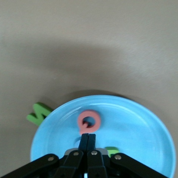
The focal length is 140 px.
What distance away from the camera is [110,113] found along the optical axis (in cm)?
19.6

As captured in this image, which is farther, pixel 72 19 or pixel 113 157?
pixel 72 19

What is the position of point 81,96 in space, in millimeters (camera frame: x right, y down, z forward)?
(-10, 10, 204)

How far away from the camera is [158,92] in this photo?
19.1 cm

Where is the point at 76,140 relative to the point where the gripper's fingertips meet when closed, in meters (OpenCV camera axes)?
(-0.018, 0.015, 0.046)

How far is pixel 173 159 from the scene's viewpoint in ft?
0.603

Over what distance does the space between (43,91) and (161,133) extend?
0.173 meters

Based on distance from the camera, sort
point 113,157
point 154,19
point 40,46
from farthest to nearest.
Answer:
point 40,46 → point 154,19 → point 113,157

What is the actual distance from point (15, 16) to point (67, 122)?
15.7 cm

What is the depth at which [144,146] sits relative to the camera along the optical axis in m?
0.202

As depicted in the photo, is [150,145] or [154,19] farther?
[150,145]

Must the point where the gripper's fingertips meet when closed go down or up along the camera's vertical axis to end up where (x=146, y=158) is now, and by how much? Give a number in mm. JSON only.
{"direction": "down", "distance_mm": 41}

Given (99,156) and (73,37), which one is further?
(73,37)

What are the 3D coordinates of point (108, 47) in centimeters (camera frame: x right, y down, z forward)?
(2.5, -5.4, 18.7)

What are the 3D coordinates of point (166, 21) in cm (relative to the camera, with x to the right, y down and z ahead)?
(9.7, -8.5, 17.4)

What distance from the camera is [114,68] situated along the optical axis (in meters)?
0.191

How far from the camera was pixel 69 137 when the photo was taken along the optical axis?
0.210m

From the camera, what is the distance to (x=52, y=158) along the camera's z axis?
10.9 centimetres

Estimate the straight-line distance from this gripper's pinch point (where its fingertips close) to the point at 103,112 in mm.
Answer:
49

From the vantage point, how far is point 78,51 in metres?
0.192

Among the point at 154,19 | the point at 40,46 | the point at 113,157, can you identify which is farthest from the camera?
the point at 40,46

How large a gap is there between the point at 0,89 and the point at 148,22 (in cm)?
22.3

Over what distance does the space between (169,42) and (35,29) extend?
175mm

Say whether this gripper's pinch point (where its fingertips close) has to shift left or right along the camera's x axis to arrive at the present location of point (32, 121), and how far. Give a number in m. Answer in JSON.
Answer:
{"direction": "left", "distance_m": 0.082}

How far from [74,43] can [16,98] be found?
0.115 metres

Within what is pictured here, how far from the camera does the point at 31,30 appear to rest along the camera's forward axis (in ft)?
0.634

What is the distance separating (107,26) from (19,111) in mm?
173
